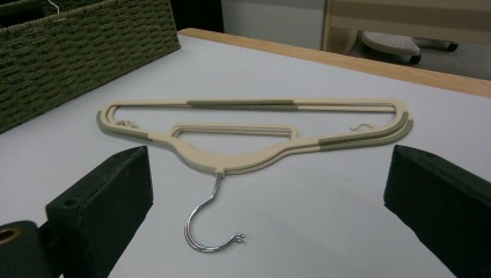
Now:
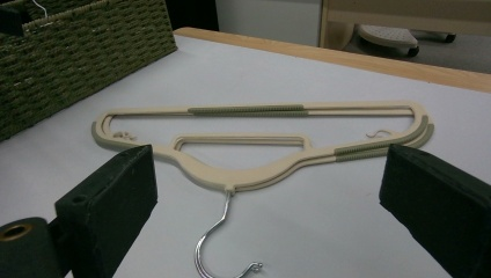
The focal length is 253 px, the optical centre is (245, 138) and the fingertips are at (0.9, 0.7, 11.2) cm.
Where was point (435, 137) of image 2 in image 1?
[414, 131]
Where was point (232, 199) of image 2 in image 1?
[222, 180]
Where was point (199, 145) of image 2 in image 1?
[195, 133]
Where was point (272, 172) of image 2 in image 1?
[260, 157]
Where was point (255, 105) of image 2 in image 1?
[249, 99]
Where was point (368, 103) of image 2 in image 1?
[354, 100]
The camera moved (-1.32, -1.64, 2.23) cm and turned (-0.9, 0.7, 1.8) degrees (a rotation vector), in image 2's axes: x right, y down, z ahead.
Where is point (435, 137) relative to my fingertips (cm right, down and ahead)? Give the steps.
Same point in image 1: (414, 131)
Lens distortion: small
Without the rotation = (414, 131) rotated by (0.9, -0.7, -1.8) degrees = (409, 122)
Shift in x = 409 − 435 = -26 px
Pixels from centre = 409 − 245 = 164 px
Depth = (focal length × move right − pixels from centre × move ahead) ÷ shift = (253 × (-1.32) − 164 × 2.23) ÷ (-26) = (-333.96 − 365.72) ÷ (-26) = -699.68 ÷ (-26) = 26.9 cm
Right of the camera ≈ 20.6 cm
Down from the camera ≈ -0.1 cm
From the fingertips = (right, down, depth) − fingertips = (20.6, -0.1, 26.9) − (0.9, 0.7, 11.2) = (19.7, -0.8, 15.7) cm
If I closed now, would that point be between the fingertips? no
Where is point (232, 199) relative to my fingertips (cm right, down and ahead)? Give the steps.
Same point in image 1: (222, 180)
Lens distortion: small
Without the rotation = (222, 180) rotated by (0.9, -0.7, -1.8) degrees = (220, 177)
Shift in y = 177 − 199 = -22 px
Pixels from centre = 177 − 138 = 39 px
Depth = (focal length × move down − pixels from centre × move ahead) ÷ shift = (253 × (-1.64) − 39 × 2.23) ÷ (-22) = (-414.92 − 86.97) ÷ (-22) = -501.89 ÷ (-22) = 22.8 cm
Right of the camera = (x − centre x) × depth ÷ focal length = (232 − 245) × 22.8 ÷ 253 = -1.2 cm
Down from the camera = (y − centre y) × depth ÷ focal length = (199 − 138) × 22.8 ÷ 253 = 5.5 cm
From the fingertips = (right, down, depth) − fingertips = (-1.2, 5.5, 22.8) − (0.9, 0.7, 11.2) = (-2.1, 4.8, 11.6) cm
If I closed now, would that point be between the fingertips? no
